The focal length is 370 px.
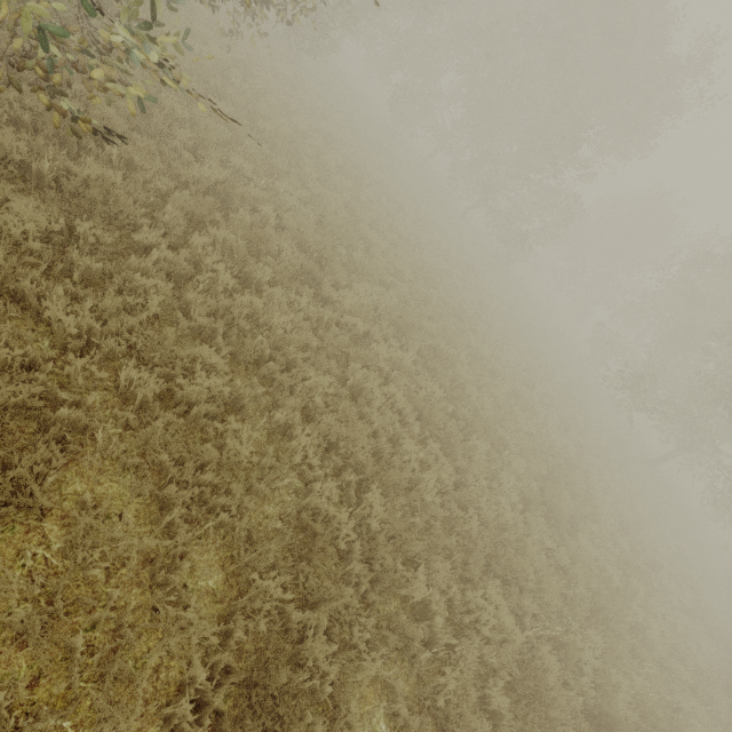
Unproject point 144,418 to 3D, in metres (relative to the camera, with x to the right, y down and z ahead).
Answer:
(-2.45, 0.58, 4.05)

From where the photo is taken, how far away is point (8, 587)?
2545mm

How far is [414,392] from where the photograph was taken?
805 cm

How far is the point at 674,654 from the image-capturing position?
942 cm

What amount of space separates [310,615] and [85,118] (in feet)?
19.6

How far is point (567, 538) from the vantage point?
9.26m

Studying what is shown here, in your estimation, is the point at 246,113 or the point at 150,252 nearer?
the point at 150,252

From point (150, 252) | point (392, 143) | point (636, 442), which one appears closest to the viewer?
point (150, 252)

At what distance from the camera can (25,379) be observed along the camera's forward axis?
3.40 metres

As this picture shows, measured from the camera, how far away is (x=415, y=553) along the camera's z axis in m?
5.36

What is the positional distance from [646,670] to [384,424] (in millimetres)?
8444

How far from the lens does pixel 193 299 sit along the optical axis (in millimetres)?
5246

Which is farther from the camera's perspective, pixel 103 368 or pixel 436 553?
pixel 436 553

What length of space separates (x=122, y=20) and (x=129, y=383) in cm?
390

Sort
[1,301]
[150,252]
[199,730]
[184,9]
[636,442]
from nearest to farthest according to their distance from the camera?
[199,730], [1,301], [150,252], [184,9], [636,442]

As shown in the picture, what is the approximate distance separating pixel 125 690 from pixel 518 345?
1720cm

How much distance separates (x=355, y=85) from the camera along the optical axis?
2916cm

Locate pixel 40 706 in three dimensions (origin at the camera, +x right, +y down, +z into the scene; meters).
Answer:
(-2.26, 2.37, 2.54)

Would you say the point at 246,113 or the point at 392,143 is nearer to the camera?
the point at 246,113

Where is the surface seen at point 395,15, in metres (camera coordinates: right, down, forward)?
(1.59, -19.13, 19.97)

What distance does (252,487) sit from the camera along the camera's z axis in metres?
4.37

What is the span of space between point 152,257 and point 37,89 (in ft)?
6.56
